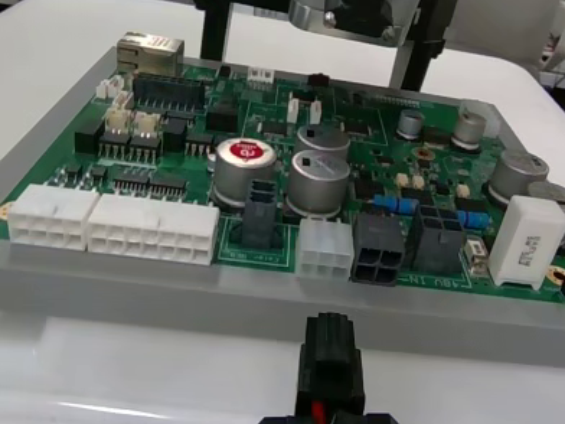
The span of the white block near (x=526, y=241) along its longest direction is 1 inch.
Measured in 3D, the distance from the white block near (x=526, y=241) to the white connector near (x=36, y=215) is 5 inches.
